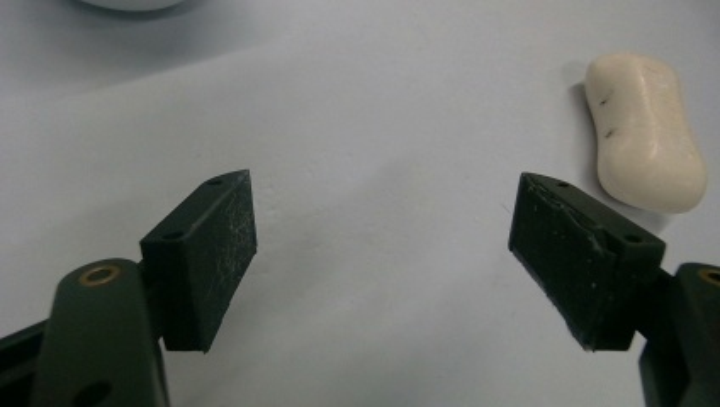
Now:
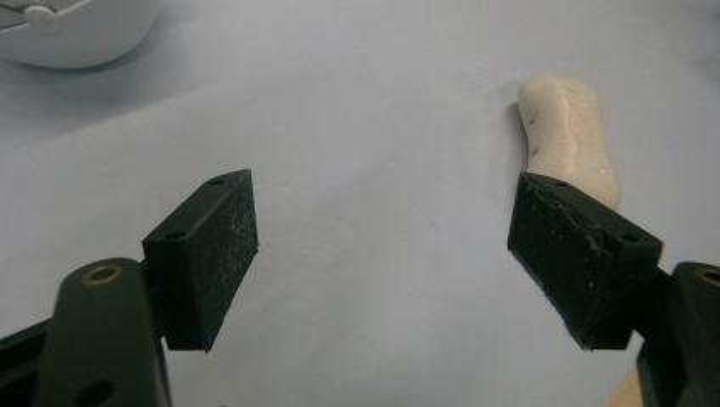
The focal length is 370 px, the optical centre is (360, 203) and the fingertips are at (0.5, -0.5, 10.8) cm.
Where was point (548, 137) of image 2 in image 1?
[626, 118]
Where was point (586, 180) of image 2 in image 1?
[674, 164]
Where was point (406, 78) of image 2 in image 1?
[467, 50]
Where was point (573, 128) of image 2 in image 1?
[655, 109]
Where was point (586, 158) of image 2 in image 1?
[672, 141]
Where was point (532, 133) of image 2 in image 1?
[603, 114]
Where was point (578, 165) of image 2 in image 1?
[664, 148]
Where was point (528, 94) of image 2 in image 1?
[599, 72]
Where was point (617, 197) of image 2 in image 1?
[703, 183]
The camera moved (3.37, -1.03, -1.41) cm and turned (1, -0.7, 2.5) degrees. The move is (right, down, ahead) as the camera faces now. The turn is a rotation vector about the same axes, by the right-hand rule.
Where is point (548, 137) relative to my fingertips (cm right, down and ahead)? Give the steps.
Match in image 1: (626, 118)
Lens distortion: small
Without the rotation = (626, 118) rotated by (-1, 0.7, -2.5) degrees = (628, 112)
Parallax in x = 628 − 548 = 80 px
Pixels from centre = 628 − 360 = 268 px
Depth = (focal length × move right − pixels from centre × move ahead) ÷ parallax = (370 × 3.37 − 268 × (-1.41)) ÷ 80 = (1246.9 − (-377.88)) ÷ 80 = 1624.78 ÷ 80 = 20.3 cm
Right of the camera = (x − centre x) × depth ÷ focal length = (548 − 360) × 20.3 ÷ 370 = 10.3 cm
Down from the camera = (y − centre y) × depth ÷ focal length = (137 − 203) × 20.3 ÷ 370 = -3.6 cm
From the fingertips = (right, down, depth) − fingertips = (10.3, -3.6, 20.3) − (0.5, -0.5, 10.8) = (9.8, -3.1, 9.5) cm
Between the fingers? no
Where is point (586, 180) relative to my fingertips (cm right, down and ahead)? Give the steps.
Match in image 1: (674, 164)
Lens distortion: small
Without the rotation = (674, 164) rotated by (-1, 0.7, -2.5) degrees = (679, 156)
Parallax in x = 679 − 586 = 93 px
Pixels from centre = 679 − 360 = 319 px
Depth = (focal length × move right − pixels from centre × move ahead) ÷ parallax = (370 × 3.37 − 319 × (-1.41)) ÷ 93 = (1246.9 − (-449.79)) ÷ 93 = 1696.69 ÷ 93 = 18.2 cm
Right of the camera = (x − centre x) × depth ÷ focal length = (586 − 360) × 18.2 ÷ 370 = 11.1 cm
Down from the camera = (y − centre y) × depth ÷ focal length = (180 − 203) × 18.2 ÷ 370 = -1.1 cm
From the fingertips = (right, down, depth) − fingertips = (11.1, -1.1, 18.2) − (0.5, -0.5, 10.8) = (10.6, -0.6, 7.4) cm
Between the fingers? no
